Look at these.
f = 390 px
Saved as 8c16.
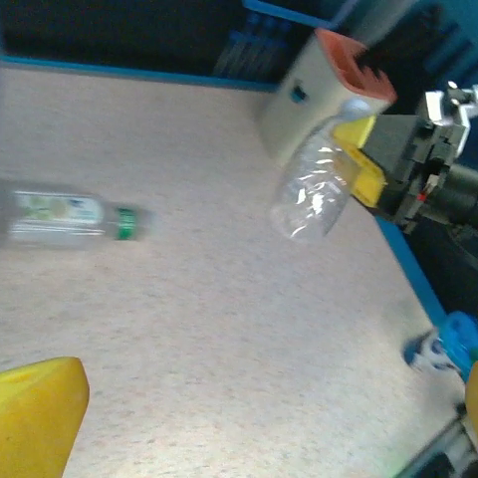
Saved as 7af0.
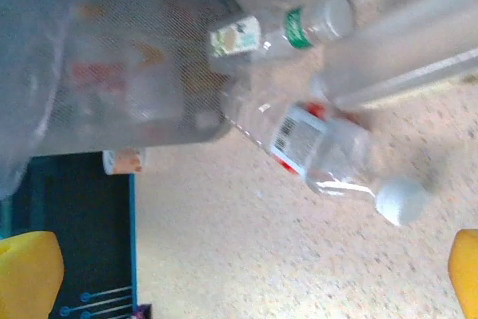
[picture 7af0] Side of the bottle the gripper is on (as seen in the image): left
